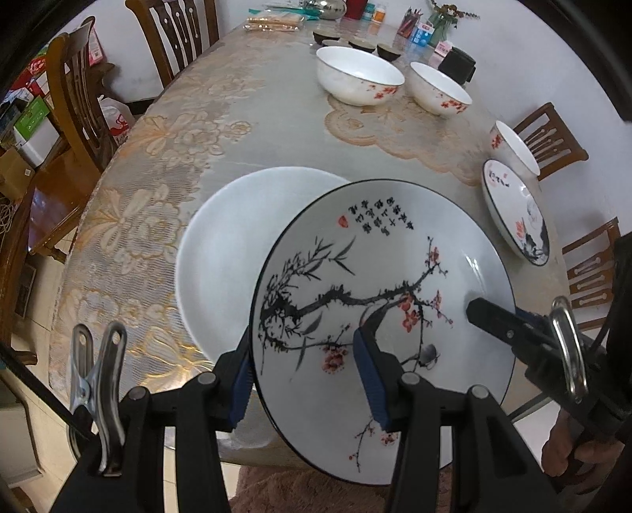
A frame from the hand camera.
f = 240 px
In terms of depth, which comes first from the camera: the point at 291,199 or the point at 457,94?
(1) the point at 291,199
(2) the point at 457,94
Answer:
1
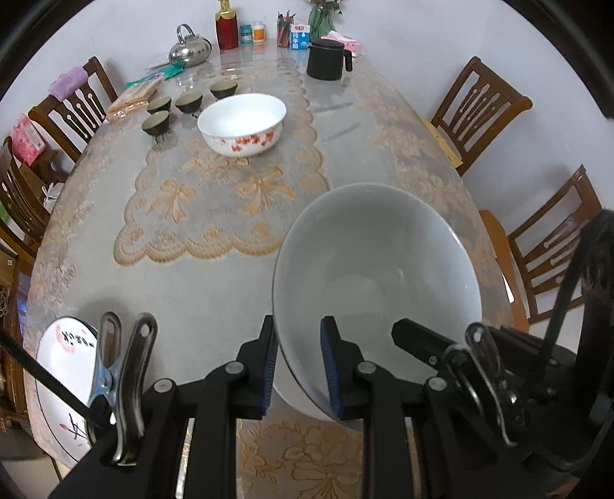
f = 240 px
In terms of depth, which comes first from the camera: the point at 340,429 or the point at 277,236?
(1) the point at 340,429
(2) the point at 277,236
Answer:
1
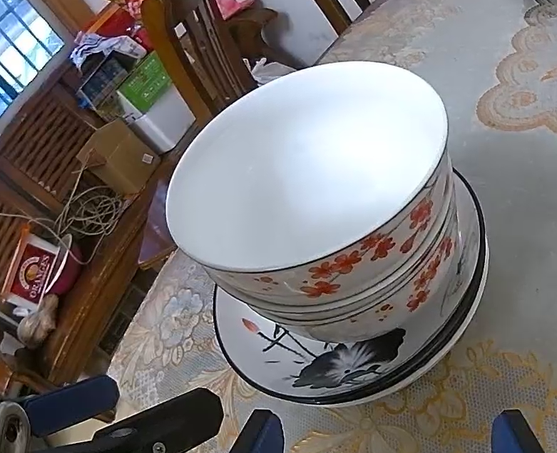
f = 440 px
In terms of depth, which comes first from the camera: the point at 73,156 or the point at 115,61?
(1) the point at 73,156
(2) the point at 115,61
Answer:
2
